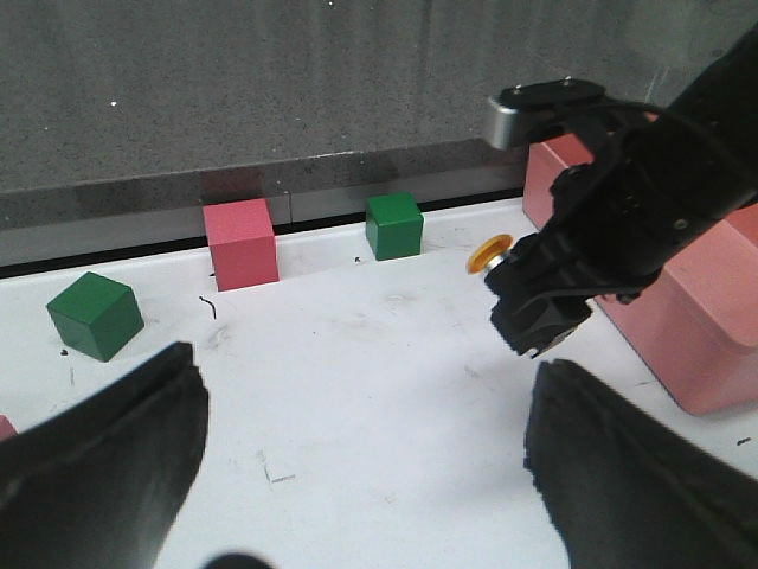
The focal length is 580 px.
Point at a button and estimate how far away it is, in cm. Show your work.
Position in the image: (488, 253)
Edge pixels: (467, 271), (509, 234)
Size in the image = √((509 - 467)² + (271 - 234)²) = 56 px
Physical size ≈ 3.5 cm
Depth = focal length · physical size / size in the image = 580 · 3.5 / 56 = 36.2 cm
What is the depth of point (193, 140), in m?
0.59
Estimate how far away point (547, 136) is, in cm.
31.2
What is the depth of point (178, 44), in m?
0.76
